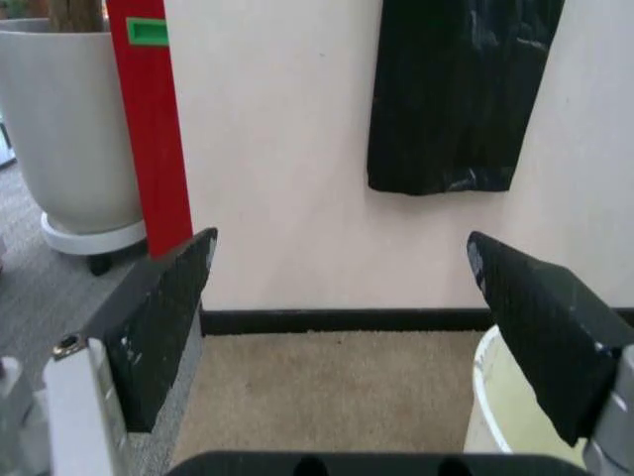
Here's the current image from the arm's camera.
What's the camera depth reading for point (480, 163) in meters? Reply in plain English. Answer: Somewhere near 0.650m.
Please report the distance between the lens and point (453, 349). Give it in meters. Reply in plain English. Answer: About 0.802m from the camera.
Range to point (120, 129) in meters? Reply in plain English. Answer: Maybe 0.820m.
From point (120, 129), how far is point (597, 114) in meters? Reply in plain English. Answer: That's roughly 1.095m.
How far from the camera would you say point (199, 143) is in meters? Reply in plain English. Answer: Looks like 0.639m.
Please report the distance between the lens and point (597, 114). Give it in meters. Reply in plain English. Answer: Its depth is about 0.652m.
